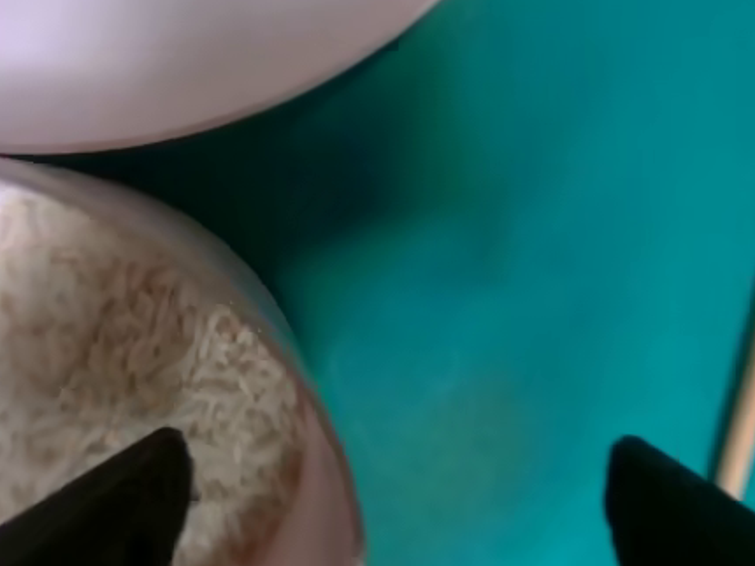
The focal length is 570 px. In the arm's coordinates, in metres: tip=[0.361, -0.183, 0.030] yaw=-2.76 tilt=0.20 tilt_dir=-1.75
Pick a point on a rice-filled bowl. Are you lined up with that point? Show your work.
Rice-filled bowl: pixel (41, 341)
Where the gripper would land: (380, 369)
Gap right in the image ≈ -0.062 m
Gap up in the image ≈ 0.015 m
Image right, in the arm's axes = (cos(yaw), sin(yaw)) = (cos(-2.76), sin(-2.76)) = (-0.928, -0.372)
Image up, in the arm's axes = (-sin(yaw), cos(yaw)) = (0.372, -0.928)
Move = gap right × image right + gap up × image up = -0.062 × (-0.928, -0.372) + 0.015 × (0.372, -0.928) = (0.063, 0.009) m
Goal = tip + move = (0.361, -0.183) + (0.063, 0.009) = (0.424, -0.174) m
Length of the move = √(0.063² + 0.009²) = 0.064 m
Lined up (within 0.02 m)? 0.064 ≥ 0.02, so no
